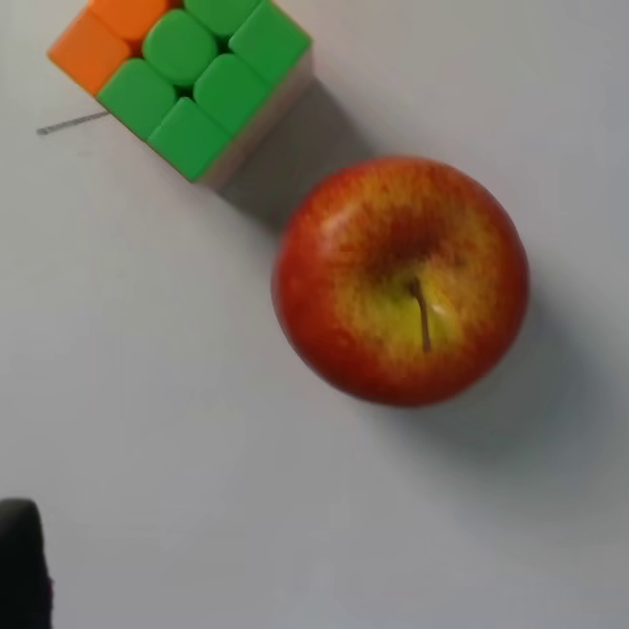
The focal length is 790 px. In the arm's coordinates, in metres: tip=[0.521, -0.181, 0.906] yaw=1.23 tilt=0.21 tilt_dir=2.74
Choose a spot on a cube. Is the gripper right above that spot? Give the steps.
Cube: at (199, 75)
Going straight down, the gripper lands at: (336, 365)
Offset right in the picture ≈ -0.038 m
Offset up in the picture ≈ 0.080 m
Picture right, in the arm's axes = (cos(yaw), sin(yaw)) = (cos(1.23), sin(1.23)) = (0.334, 0.942)
Picture up, in the arm's axes = (-sin(yaw), cos(yaw)) = (-0.942, 0.334)
Move = offset right × picture right + offset up × picture up = -0.038 × (0.334, 0.942) + 0.080 × (-0.942, 0.334) = (-0.088, -0.009) m
Goal = tip + move = (0.521, -0.181) + (-0.088, -0.009) = (0.433, -0.190) m
Distance to move = √((-0.088)² + (-0.009)²) = 0.088 m
Lined up (within 0.02 m)? 0.088 ≥ 0.02, so no
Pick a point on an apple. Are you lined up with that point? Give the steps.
Apple: at (402, 271)
Going straight down, the gripper lands at: (336, 365)
Offset right in the picture ≈ 0.019 m
Offset up in the picture ≈ 0.026 m
Picture right, in the arm's axes = (cos(yaw), sin(yaw)) = (cos(1.23), sin(1.23)) = (0.334, 0.942)
Picture up, in the arm's axes = (-sin(yaw), cos(yaw)) = (-0.942, 0.334)
Move = offset right × picture right + offset up × picture up = 0.019 × (0.334, 0.942) + 0.026 × (-0.942, 0.334) = (-0.018, 0.027) m
Goal = tip + move = (0.521, -0.181) + (-0.018, 0.027) = (0.503, -0.154) m
Distance to move = √((-0.018)² + 0.027²) = 0.032 m
Lined up (within 0.02 m)? 0.032 ≥ 0.02, so no
